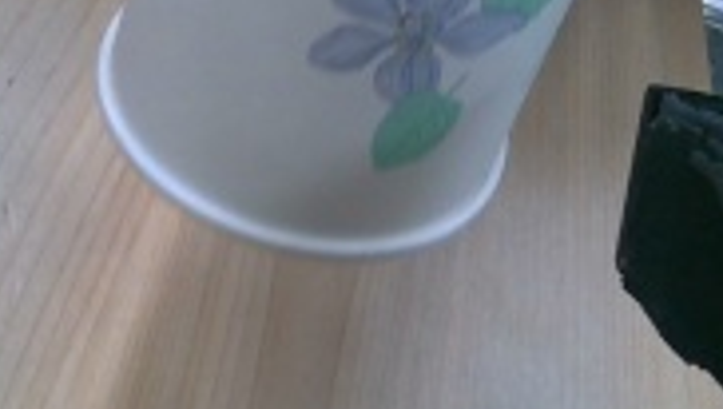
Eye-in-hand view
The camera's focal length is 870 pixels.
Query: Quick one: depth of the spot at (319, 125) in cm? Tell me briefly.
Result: The depth is 11.9 cm.
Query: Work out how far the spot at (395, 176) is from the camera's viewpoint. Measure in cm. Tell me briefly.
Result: That's 12.6 cm.
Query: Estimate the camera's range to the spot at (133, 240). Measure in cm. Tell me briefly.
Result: It's about 21.7 cm away.
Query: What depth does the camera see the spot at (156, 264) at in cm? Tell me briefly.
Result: Somewhere near 21.7 cm.
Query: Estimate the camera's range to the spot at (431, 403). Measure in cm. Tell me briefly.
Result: It's 22.9 cm away.
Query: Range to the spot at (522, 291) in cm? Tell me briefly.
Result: 25.6 cm or so.
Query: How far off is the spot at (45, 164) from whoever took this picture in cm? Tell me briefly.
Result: I'd estimate 21.7 cm.
